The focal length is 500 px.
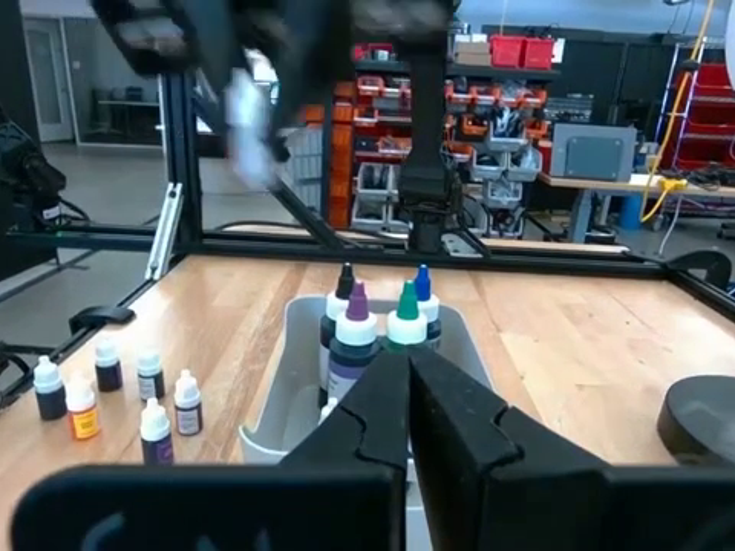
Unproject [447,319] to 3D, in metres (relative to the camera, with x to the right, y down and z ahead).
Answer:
(0.062, 0.034, 0.383)

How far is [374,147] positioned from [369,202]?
262 mm

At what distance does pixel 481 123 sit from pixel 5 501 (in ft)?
7.197

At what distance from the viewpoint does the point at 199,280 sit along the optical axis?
0.647 m

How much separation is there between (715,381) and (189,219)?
0.660 metres

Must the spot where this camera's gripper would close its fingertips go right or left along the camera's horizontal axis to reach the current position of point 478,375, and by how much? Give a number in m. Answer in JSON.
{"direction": "right", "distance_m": 0.068}

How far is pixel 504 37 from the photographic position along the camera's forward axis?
6.958 ft

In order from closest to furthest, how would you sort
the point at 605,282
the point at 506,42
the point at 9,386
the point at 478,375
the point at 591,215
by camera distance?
the point at 478,375 → the point at 9,386 → the point at 605,282 → the point at 506,42 → the point at 591,215

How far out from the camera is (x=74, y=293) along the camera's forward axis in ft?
8.791

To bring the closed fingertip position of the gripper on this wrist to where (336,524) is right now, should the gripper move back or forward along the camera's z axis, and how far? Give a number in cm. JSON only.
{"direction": "back", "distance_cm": 7.3}

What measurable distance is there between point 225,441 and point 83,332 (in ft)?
0.798

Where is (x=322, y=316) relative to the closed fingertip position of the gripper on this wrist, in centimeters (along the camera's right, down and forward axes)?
(-4.5, 1.3, 28.9)

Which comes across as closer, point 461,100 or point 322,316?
point 322,316

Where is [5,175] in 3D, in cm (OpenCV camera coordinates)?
(-52.5, -14.6, 70.3)

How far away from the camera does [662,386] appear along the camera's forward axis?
0.460m

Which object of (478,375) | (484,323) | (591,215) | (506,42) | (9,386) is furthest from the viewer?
(591,215)

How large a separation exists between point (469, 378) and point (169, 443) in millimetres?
298

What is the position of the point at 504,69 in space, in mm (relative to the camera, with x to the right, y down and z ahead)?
(580, -873, 2110)

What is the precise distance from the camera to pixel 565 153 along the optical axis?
7.259ft

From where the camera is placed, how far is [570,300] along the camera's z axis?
25.55 inches

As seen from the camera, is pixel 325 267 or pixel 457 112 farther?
pixel 457 112

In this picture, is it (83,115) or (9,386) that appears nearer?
(9,386)

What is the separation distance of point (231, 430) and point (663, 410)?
1.091ft

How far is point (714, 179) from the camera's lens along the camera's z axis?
91.77 inches

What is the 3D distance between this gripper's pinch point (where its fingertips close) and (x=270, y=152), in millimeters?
146

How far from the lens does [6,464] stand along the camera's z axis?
32.0 cm

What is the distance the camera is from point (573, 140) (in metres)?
2.195
